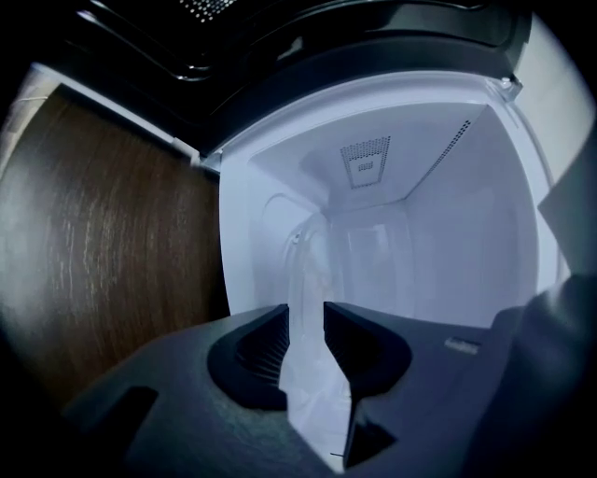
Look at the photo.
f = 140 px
What is the distance between the camera and point [284, 158]? -> 95 millimeters.
distance camera point [272, 262] -> Maybe 112 millimeters.
So how far is point [386, 198] from point [354, 222]? -> My estimate is 89 millimeters.
How far away does point [289, 236] sit from the point where this was shot? -> Approximately 142 millimeters.
